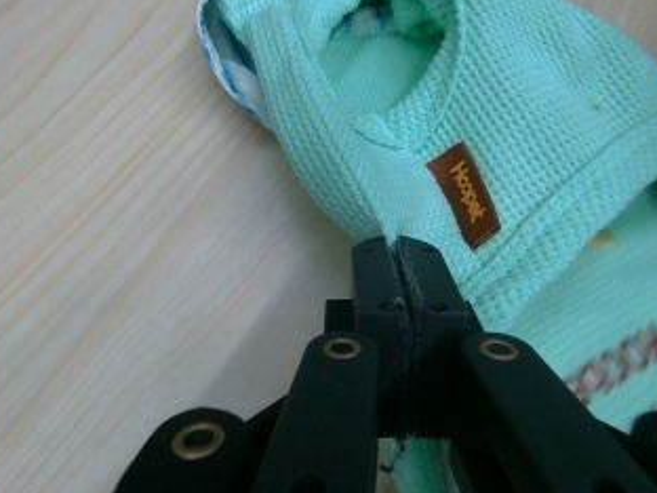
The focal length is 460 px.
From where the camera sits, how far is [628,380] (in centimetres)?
11.1

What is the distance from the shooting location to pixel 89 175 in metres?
0.155

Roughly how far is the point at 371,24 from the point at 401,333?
135 millimetres

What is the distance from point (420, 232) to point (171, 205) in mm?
84

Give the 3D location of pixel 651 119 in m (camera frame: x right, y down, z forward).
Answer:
(0.083, -0.033, 0.113)

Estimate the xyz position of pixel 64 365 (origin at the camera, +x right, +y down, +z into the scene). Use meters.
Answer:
(-0.074, 0.033, 0.132)

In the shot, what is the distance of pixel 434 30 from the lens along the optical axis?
0.540ft

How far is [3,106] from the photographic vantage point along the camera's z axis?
0.166m

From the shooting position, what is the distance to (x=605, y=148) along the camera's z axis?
0.109m

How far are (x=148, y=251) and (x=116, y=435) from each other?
53mm

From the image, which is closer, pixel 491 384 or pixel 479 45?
pixel 491 384

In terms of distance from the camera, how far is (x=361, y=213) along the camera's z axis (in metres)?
0.108

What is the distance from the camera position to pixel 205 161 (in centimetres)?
15.7

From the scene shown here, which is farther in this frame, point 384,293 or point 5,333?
point 5,333

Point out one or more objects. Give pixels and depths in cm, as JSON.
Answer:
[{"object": "brown label", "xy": [464, 192], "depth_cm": 12.0}]

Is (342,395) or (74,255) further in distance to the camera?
(74,255)

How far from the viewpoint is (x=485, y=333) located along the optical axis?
7.6 centimetres

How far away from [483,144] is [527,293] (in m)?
0.044
